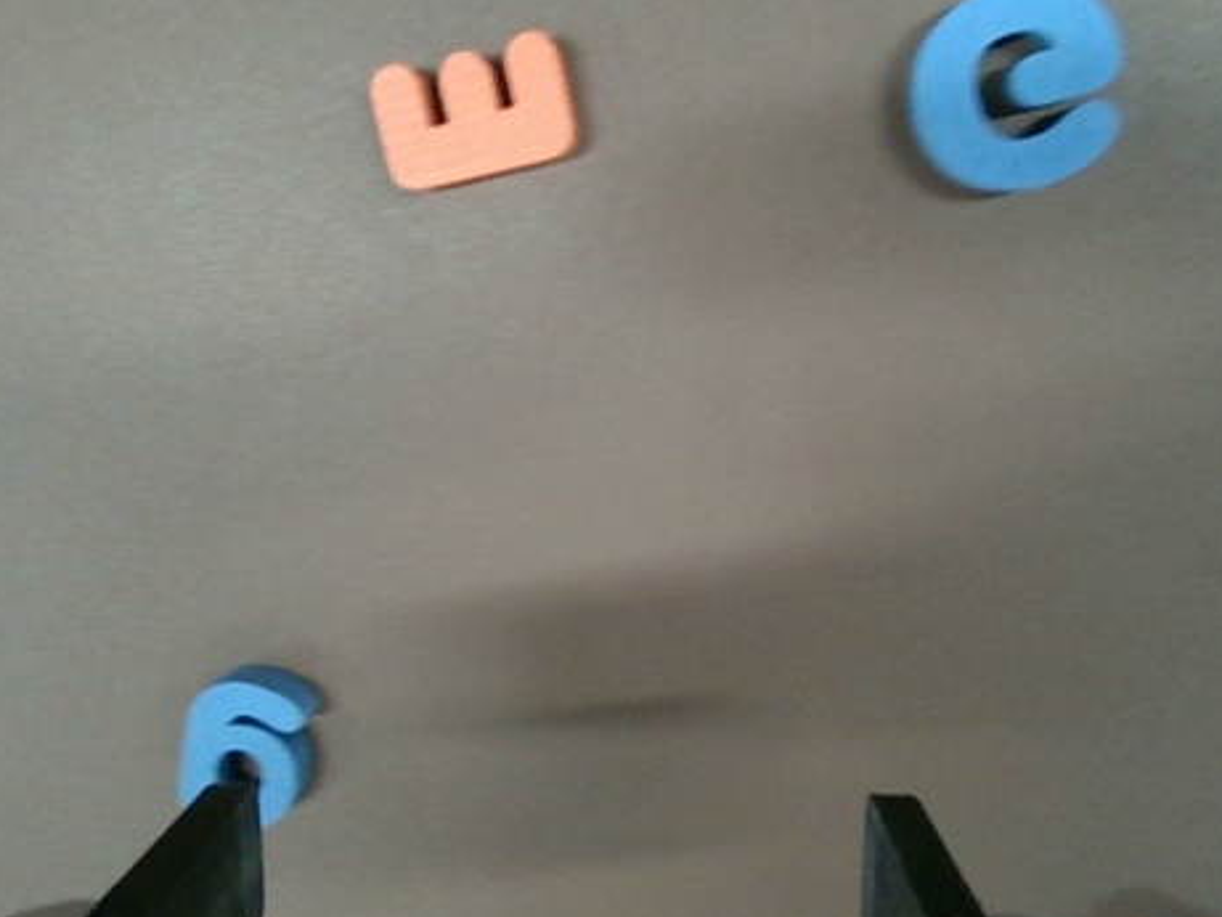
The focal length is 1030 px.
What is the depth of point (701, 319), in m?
0.181
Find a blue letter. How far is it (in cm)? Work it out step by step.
Position in the image: (1064, 17)
Edge pixels: (913, 84), (1106, 84)
Size in the image = 1106 - 913 = 193 px
Real size ≈ 3.0 cm
Distance = focal length × real size / size in the image = 1030 × 3.0 / 193 = 16.0 cm
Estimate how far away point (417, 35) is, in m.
0.173
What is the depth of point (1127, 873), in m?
0.201
